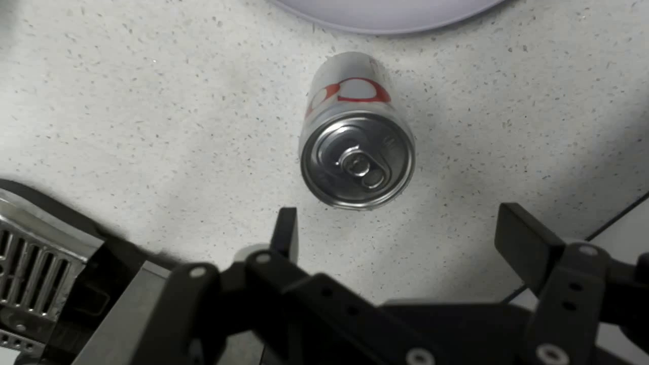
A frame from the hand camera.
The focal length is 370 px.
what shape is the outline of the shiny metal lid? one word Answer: Round
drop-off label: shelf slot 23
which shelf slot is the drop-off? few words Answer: Shelf slot 23
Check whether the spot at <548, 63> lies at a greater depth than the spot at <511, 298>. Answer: No
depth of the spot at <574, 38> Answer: It's about 240 millimetres away.
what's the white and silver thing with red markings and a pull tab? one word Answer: Can
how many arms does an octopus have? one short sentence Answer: An octopus has eight arms.
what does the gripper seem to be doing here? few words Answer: Reaching to grab a can
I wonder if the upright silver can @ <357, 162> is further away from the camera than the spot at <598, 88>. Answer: No
